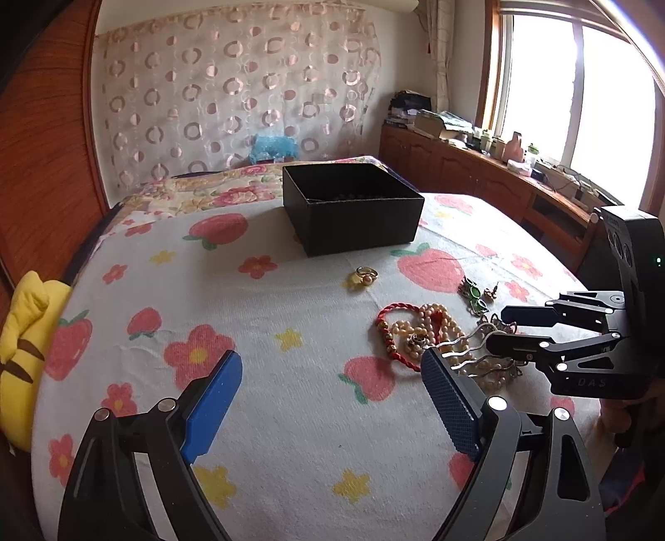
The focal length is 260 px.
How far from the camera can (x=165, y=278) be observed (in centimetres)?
21.3

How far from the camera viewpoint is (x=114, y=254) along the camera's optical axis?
0.778ft

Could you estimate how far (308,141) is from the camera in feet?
6.193

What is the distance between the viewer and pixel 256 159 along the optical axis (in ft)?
5.721

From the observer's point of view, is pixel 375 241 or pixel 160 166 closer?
pixel 375 241

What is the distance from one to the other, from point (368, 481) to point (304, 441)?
0.043 m

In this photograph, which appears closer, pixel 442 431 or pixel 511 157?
pixel 442 431

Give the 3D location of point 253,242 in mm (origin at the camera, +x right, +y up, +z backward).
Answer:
(-85, 43, -263)

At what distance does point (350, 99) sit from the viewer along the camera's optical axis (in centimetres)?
171.5

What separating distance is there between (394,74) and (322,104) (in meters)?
0.744

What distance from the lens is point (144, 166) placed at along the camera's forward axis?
146.6cm

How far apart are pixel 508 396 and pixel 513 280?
0.526 ft

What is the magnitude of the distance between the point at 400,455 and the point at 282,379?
8.6 cm

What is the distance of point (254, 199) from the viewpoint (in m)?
1.007

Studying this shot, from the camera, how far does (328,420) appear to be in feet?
0.439

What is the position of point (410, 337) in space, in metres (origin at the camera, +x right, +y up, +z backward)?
(0.057, -0.040, -0.179)

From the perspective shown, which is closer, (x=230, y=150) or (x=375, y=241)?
(x=375, y=241)

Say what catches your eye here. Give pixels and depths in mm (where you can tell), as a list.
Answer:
- black open box (353, 208): 227 mm
- blue plush toy (270, 146): 1779 mm
- gold pearl ring (366, 276)
- yellow plush toy (25, 333)
- wooden cabinet (499, 187): 1136 mm
